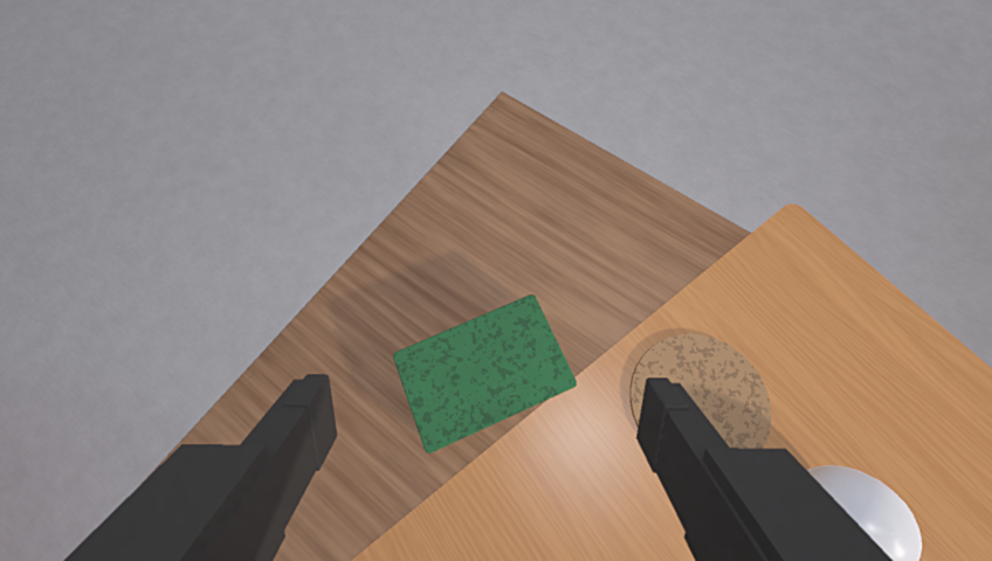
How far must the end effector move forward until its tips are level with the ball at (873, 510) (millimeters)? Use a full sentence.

Looking down the gripper's axis, the fingertips are behind the ball at (873, 510) by 33 millimeters.

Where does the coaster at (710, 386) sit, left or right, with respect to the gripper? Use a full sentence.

Compared with the jaws, the coaster at (710, 386) is off to the right.

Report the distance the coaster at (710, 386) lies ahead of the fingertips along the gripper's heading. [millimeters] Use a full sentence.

The remaining forward travel before the fingers are even with the coaster at (710, 386) is 115 millimeters.

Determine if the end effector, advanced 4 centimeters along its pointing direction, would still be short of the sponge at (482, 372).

yep

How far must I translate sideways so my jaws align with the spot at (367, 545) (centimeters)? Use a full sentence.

To line the gripper up with the spot at (367, 545), it needs to move 7.8 centimeters left.

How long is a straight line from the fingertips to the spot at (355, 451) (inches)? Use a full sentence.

From the end effector fingertips to the spot at (355, 451) it is 7.0 inches.

